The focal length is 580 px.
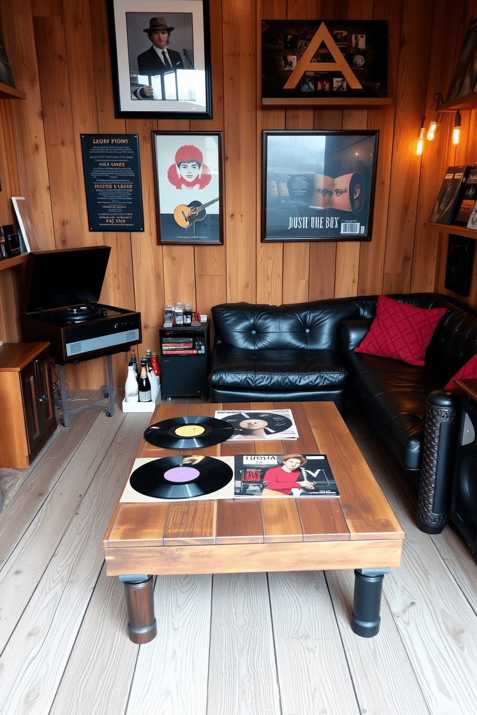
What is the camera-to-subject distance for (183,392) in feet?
13.3

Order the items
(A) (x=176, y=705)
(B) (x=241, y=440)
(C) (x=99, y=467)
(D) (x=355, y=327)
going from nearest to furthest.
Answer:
(A) (x=176, y=705), (B) (x=241, y=440), (C) (x=99, y=467), (D) (x=355, y=327)

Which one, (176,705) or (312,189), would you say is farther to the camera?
(312,189)

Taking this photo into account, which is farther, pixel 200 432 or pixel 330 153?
pixel 330 153

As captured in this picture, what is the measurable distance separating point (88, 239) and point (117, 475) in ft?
5.92

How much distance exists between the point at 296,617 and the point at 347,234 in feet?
9.08

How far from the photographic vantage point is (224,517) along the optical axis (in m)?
1.87

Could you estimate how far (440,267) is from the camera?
4.11 meters

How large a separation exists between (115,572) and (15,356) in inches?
72.5

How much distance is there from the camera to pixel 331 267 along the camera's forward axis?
4173 mm

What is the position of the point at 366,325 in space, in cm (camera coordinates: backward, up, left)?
(-383, 21, -85)

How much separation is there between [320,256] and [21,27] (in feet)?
8.04

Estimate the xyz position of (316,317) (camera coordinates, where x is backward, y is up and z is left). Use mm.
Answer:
(-4004, 275, -542)

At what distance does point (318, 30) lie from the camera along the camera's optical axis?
3658 millimetres

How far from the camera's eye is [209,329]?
4.13 metres

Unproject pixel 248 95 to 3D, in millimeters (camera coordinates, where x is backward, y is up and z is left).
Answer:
(-3828, 1745, -68)

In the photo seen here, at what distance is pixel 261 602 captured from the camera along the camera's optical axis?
2.16 m

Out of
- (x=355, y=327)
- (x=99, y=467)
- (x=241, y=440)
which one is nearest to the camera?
(x=241, y=440)

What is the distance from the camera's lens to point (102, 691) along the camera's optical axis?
178 cm

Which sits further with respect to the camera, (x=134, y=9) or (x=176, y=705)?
(x=134, y=9)

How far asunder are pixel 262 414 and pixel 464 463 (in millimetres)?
894

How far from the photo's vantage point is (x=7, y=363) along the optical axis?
312cm

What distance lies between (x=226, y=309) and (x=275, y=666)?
252cm
